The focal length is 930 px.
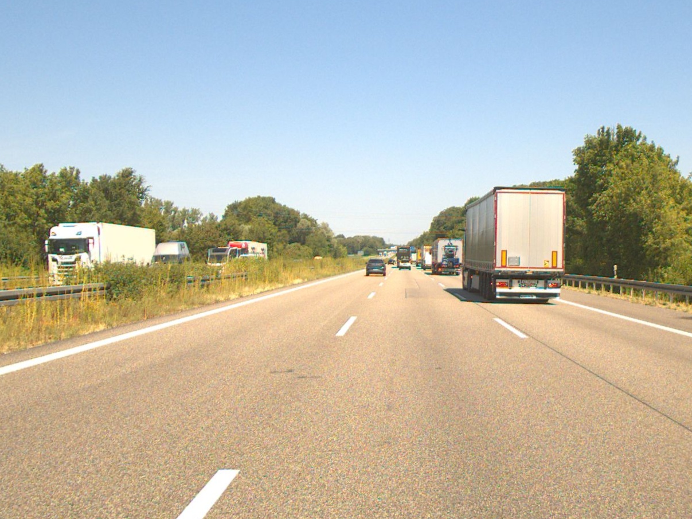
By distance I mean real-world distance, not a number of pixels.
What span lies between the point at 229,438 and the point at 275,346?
27.6 ft

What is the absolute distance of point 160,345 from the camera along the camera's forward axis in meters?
16.1

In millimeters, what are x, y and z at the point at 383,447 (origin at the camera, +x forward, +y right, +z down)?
(7686, 317, 1481)

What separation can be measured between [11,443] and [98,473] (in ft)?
4.62

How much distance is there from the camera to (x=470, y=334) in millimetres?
18786

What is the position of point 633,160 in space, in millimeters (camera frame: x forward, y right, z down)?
(56187, 17826, -5867)

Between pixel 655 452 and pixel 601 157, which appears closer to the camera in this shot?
pixel 655 452

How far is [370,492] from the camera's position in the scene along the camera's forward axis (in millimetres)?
6092

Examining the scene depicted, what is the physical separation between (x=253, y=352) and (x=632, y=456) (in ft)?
28.3

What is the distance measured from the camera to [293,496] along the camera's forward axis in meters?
6.02

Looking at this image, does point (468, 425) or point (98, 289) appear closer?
point (468, 425)

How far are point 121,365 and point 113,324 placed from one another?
7587 millimetres

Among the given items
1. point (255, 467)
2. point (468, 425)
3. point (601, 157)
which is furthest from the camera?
point (601, 157)

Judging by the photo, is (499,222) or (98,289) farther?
(499,222)

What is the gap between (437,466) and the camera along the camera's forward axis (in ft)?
22.7

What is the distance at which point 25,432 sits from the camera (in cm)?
821

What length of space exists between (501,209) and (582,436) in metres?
24.0

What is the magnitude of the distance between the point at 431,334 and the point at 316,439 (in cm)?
1105

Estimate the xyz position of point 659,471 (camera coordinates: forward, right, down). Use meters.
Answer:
(6.72, 2.32, 1.50)

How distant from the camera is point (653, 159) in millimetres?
49256

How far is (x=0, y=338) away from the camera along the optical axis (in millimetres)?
16088

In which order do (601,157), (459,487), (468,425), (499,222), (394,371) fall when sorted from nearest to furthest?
(459,487)
(468,425)
(394,371)
(499,222)
(601,157)

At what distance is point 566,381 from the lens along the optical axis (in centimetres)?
1171
